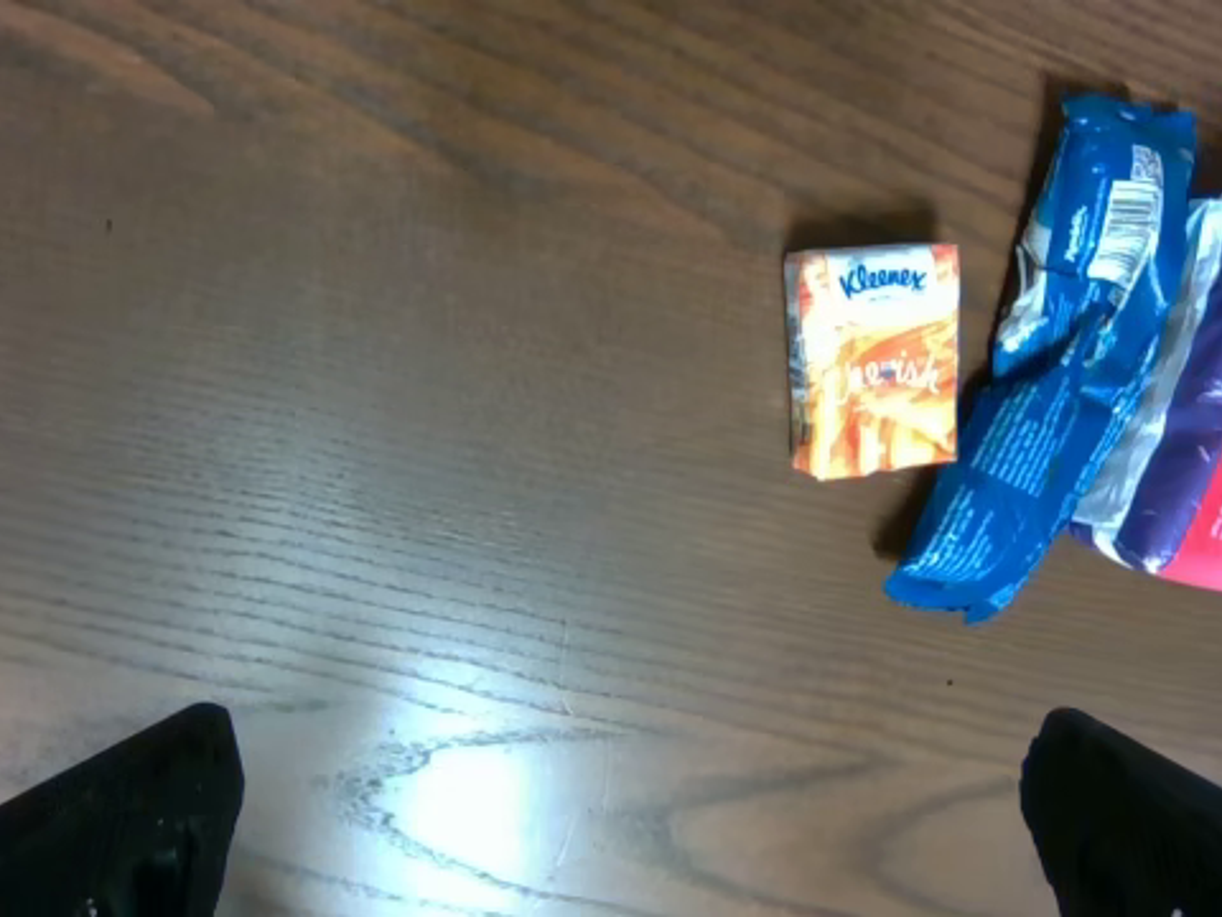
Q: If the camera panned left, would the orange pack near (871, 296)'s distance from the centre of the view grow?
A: Yes.
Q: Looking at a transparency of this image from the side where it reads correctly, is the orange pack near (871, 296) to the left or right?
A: Right.
